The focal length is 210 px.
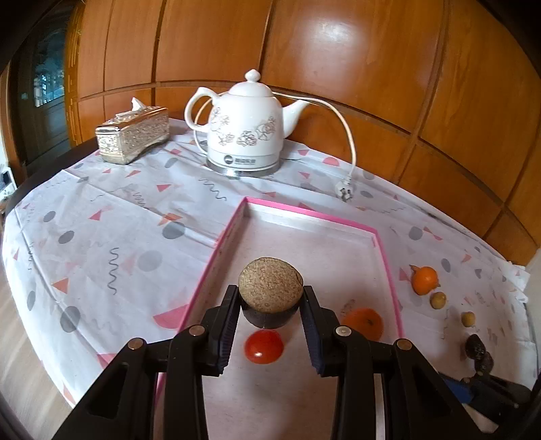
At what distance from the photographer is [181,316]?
0.544 ft

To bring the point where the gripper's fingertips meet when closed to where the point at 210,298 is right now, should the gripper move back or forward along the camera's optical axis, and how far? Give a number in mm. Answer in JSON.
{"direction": "forward", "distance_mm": 50}

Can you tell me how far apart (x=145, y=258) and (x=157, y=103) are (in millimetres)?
593

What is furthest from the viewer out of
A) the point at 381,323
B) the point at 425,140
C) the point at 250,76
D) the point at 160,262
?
the point at 425,140

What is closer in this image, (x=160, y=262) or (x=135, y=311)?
(x=135, y=311)

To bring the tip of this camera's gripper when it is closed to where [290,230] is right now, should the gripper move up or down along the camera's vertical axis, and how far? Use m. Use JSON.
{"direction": "up", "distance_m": 0.042}

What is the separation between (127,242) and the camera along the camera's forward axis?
21.5 centimetres

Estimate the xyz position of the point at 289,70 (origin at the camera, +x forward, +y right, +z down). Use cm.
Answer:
(35.6, 4.7, -37.0)

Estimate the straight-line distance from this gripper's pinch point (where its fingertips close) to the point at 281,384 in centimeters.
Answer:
8.3

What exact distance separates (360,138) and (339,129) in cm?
5.1

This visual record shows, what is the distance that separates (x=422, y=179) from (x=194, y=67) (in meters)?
0.660

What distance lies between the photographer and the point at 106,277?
0.173 metres

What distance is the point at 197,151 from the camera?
42.0 cm

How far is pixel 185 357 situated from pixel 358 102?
19.49 inches

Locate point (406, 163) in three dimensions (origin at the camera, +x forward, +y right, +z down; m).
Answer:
(0.389, 0.325, -0.171)

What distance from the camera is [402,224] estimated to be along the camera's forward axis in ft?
1.054

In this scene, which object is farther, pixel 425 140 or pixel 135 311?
pixel 425 140

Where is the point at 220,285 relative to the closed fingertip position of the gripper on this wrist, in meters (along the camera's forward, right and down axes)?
(0.064, -0.046, 0.013)

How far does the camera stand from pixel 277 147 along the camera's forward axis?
360mm

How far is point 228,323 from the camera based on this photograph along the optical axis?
0.274 feet

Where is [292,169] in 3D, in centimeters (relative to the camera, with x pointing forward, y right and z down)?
(41.3, 5.0, -13.8)

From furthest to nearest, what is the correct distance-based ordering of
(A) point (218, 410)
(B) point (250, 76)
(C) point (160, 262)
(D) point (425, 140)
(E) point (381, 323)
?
(D) point (425, 140) > (B) point (250, 76) > (C) point (160, 262) > (E) point (381, 323) > (A) point (218, 410)

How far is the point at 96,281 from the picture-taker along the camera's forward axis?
165 millimetres

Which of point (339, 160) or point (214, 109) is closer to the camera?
point (214, 109)

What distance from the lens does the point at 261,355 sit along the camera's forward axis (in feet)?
0.438

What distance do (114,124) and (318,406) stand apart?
557 millimetres

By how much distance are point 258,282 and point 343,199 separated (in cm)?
31.3
